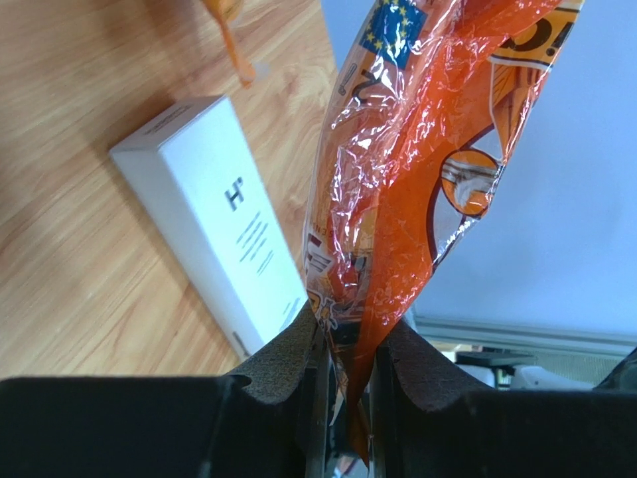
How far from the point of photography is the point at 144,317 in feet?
0.748

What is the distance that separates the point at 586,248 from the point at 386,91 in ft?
1.877

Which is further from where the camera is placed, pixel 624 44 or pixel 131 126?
pixel 624 44

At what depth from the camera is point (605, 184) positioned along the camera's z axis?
47.6cm

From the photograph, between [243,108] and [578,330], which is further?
[578,330]

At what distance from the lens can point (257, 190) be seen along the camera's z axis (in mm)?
254

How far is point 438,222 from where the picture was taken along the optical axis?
0.322 feet

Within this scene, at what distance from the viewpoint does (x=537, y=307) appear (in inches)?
25.56

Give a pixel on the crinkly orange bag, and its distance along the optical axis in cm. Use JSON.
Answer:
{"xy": [411, 150], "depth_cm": 9.6}

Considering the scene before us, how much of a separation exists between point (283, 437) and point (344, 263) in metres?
0.051

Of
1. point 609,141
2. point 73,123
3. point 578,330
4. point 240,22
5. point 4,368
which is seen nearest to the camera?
point 4,368

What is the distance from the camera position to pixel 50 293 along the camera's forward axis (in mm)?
184

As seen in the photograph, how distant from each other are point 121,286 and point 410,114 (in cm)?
17.4

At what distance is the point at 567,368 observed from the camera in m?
0.677

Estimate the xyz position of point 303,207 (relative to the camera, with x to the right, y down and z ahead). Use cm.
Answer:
(-1.2, -2.8, 38.0)

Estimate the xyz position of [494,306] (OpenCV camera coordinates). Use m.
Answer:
(0.288, 0.110, 0.679)

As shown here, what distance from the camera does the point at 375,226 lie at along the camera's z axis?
0.096 metres

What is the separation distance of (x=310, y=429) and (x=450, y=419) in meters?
0.034
